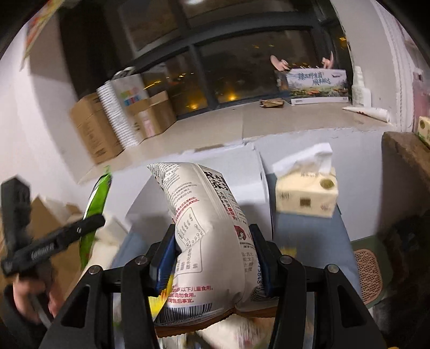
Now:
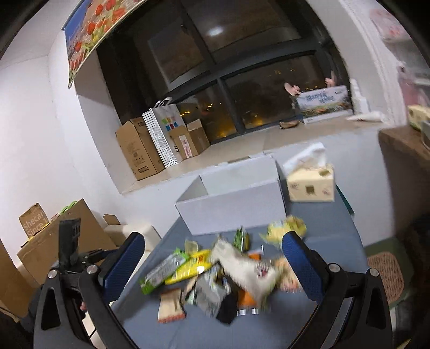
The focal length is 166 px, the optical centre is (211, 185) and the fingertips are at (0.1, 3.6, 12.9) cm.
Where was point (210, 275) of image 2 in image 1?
[178, 339]
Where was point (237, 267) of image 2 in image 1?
[212, 330]
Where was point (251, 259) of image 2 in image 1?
[229, 320]
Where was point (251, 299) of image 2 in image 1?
out of view
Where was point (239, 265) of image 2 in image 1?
[214, 329]
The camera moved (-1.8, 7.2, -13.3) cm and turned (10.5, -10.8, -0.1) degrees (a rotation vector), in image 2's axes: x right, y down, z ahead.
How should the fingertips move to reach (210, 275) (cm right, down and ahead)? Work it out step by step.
In image 1: (178, 339)
Lens distortion: too large to triangulate
Depth by eye ≈ 24.7 cm
Right of the camera ≈ -0.3 cm
Down from the camera ≈ 15.0 cm
Offset = (right, down, depth) - fingertips = (-0.3, 15.0, 24.7) - (0.1, 3.6, 12.9) = (-0.4, 11.4, 11.8) cm
Is that point where the fingertips would close? no
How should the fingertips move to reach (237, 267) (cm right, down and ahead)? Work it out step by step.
In image 1: (212, 330)
Lens distortion: too large to triangulate
Depth by eye ≈ 24.6 cm
Right of the camera ≈ 4.2 cm
Down from the camera ≈ 13.4 cm
Offset = (right, down, depth) - fingertips = (4.2, 13.4, 24.6) - (0.1, 3.6, 12.9) = (4.1, 9.8, 11.7) cm
Is that point where the fingertips would close? no
